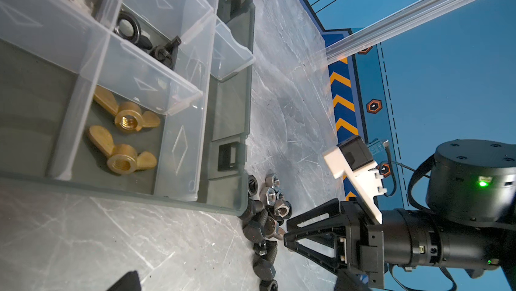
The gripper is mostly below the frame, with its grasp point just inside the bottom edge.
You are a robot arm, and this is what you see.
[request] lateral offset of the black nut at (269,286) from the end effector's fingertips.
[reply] Right 4.0 cm
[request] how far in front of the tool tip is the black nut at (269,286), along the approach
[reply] Approx. 10.4 cm
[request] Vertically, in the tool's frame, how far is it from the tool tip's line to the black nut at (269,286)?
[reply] Down 15.5 cm
